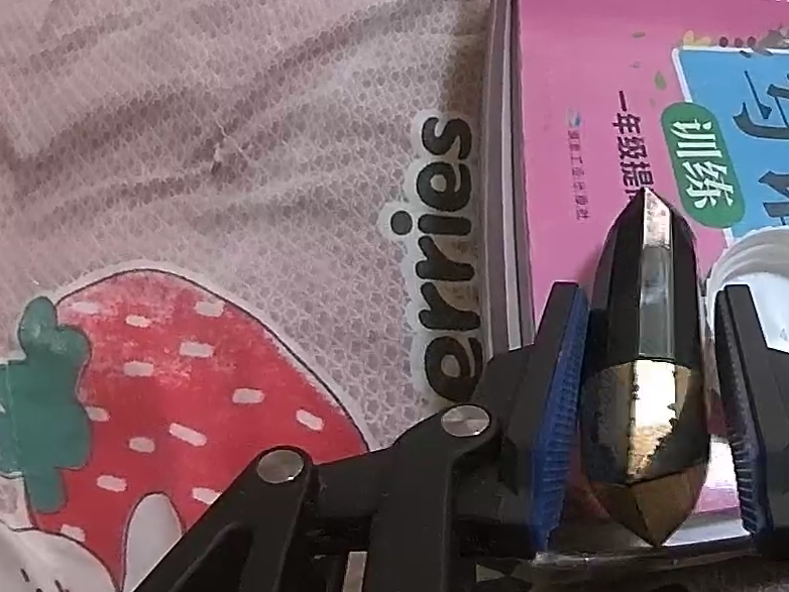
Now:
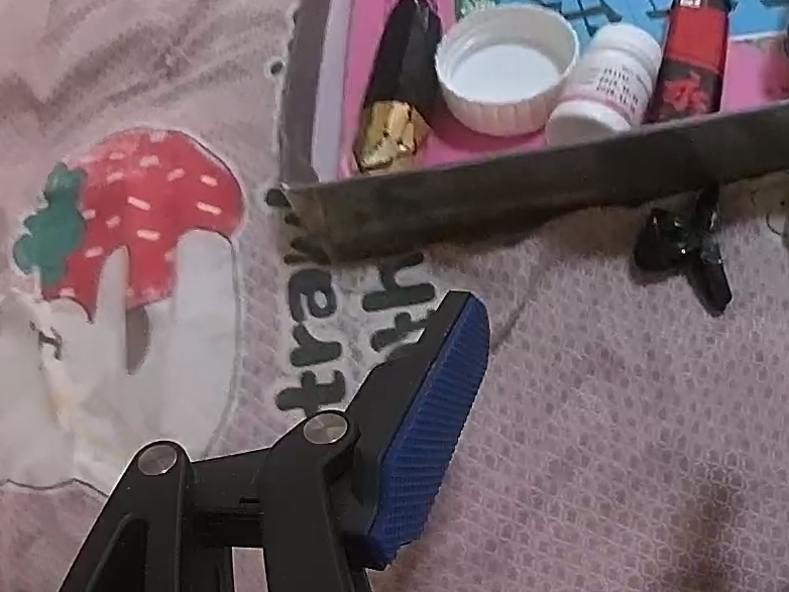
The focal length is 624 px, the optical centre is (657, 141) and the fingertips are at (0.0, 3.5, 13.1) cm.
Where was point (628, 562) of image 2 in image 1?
out of view
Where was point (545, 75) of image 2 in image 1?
out of view
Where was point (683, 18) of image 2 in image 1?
out of view
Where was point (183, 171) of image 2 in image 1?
[260, 395]
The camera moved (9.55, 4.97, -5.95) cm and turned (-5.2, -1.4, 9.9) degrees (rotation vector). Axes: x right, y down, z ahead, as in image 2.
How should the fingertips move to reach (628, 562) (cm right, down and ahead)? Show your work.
Match in image 1: out of view, so can't triangulate
Depth ≈ 13.1 cm
Right of the camera ≈ -0.7 cm
Down from the camera ≈ 10.6 cm
Offset = (right, down, depth) - fingertips = (-0.7, 10.6, 13.1) - (0.0, 3.5, 13.1) = (-0.7, 7.1, 0.0) cm
Between the fingers? no
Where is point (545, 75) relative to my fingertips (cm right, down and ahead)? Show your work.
Match in image 1: out of view, so can't triangulate
Depth ≈ 20.7 cm
Right of the camera = (x - centre x) * depth / focal length = (545 - 657) * 20.7 / 624 = -3.7 cm
Down from the camera = (y - centre y) * depth / focal length = (75 - 141) * 20.7 / 624 = -2.2 cm
Offset = (right, down, depth) - fingertips = (-3.7, -2.2, 20.7) - (0.0, 3.5, 13.1) = (-3.7, -5.7, 7.6) cm
Between the fingers? no
